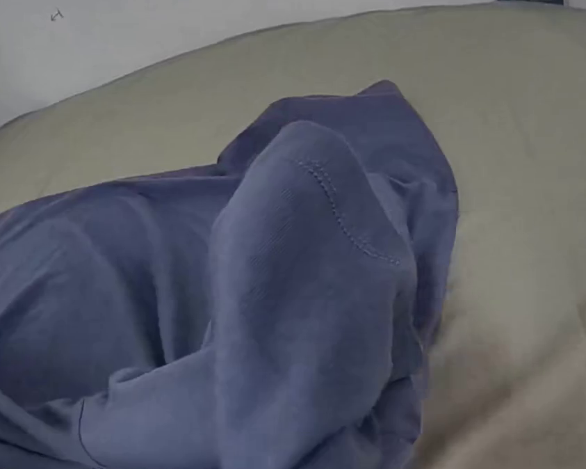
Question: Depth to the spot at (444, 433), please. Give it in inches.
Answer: 6.8 in

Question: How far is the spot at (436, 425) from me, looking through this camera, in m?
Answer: 0.178 m

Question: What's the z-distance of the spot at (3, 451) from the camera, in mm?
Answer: 180 mm

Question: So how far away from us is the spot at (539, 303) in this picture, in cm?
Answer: 20.8 cm

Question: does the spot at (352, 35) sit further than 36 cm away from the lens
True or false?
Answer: true

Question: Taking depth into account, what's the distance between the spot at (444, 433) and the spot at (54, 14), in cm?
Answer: 139.3 cm

